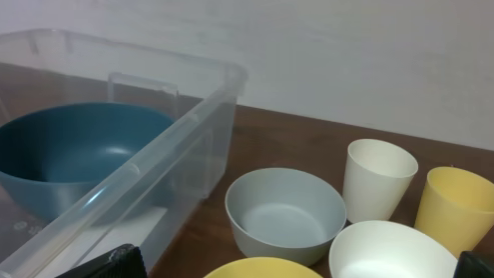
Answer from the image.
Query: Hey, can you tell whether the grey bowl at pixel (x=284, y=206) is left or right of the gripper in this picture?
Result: Left.
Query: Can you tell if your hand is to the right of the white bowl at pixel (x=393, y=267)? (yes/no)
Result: No.
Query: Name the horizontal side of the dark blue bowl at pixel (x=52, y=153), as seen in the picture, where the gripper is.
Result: Right.
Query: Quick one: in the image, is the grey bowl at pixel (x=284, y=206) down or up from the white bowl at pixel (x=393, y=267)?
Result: Up.
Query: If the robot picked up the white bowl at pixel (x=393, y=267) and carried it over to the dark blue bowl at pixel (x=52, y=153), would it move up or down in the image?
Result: Up.
